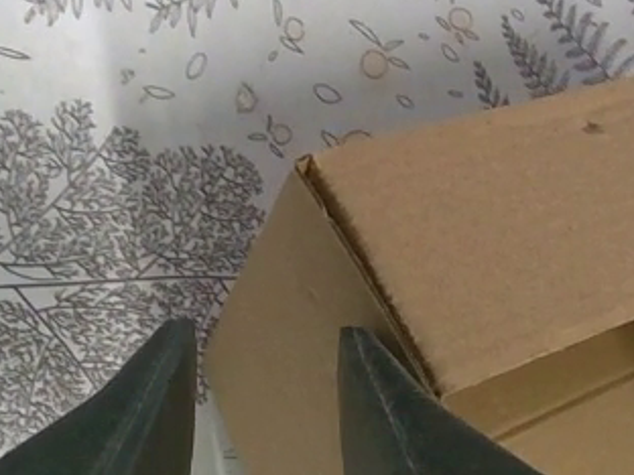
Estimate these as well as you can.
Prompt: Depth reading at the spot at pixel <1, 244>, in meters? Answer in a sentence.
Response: Seen from the camera, the spot at pixel <1, 244> lies at a depth of 0.201 m.

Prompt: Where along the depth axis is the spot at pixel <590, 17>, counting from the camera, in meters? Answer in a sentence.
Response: The distance from the camera to the spot at pixel <590, 17> is 0.287 m.

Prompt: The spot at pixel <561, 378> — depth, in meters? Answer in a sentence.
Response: The spot at pixel <561, 378> lies at roughly 0.254 m from the camera.

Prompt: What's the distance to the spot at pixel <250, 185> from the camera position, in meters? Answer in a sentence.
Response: The spot at pixel <250, 185> lies at roughly 0.231 m from the camera.

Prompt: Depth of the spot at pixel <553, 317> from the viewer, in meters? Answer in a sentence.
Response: The picture puts the spot at pixel <553, 317> at a depth of 0.151 m.

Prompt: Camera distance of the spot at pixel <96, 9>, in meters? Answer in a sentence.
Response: Along the camera's viewing axis, the spot at pixel <96, 9> is 0.208 m out.

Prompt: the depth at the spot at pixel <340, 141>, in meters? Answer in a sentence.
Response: Seen from the camera, the spot at pixel <340, 141> lies at a depth of 0.243 m.

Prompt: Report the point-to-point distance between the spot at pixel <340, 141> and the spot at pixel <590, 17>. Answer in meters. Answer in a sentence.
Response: The spot at pixel <590, 17> lies at a distance from the spot at pixel <340, 141> of about 0.103 m.

